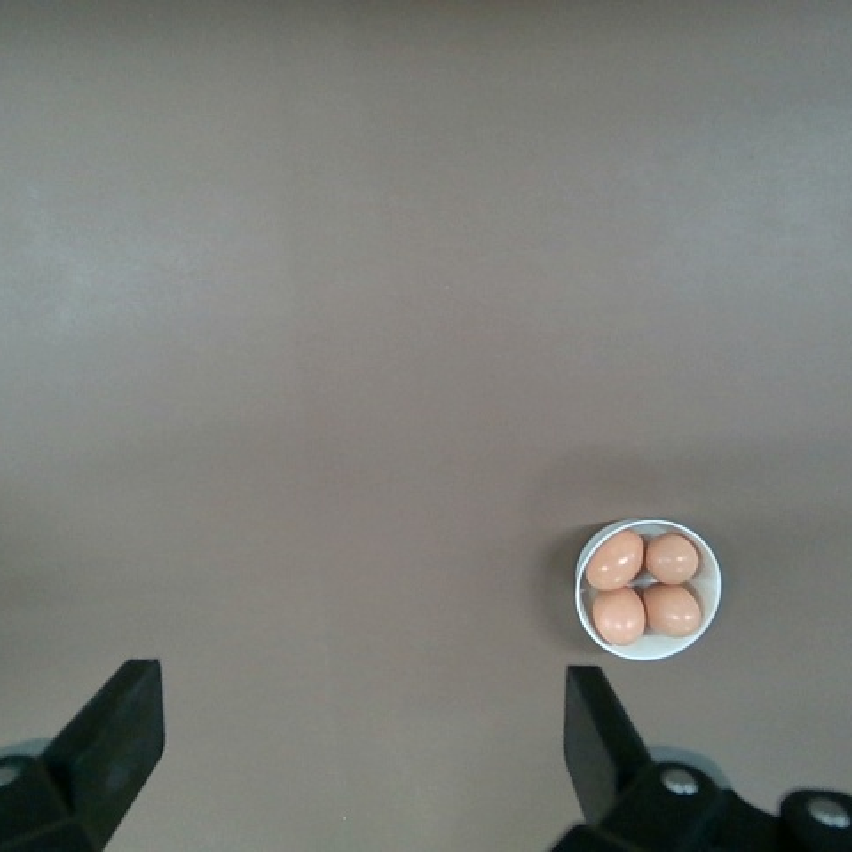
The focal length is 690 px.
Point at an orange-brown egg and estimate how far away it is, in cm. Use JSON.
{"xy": [671, 607], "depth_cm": 55.2}
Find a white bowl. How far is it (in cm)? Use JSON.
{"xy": [652, 646], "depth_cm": 56.5}
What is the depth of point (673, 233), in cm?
55.6
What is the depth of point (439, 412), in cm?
57.3
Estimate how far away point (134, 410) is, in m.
0.568
